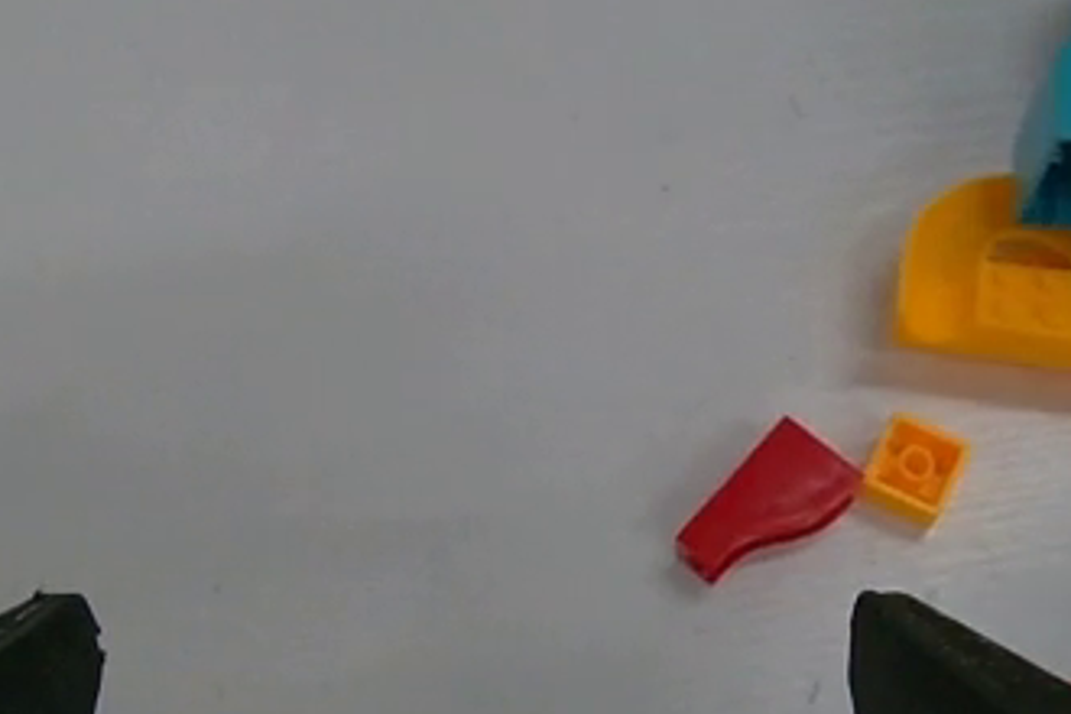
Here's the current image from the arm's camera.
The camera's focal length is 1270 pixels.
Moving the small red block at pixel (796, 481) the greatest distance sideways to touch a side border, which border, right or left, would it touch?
left
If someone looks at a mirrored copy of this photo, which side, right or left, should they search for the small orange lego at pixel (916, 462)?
left
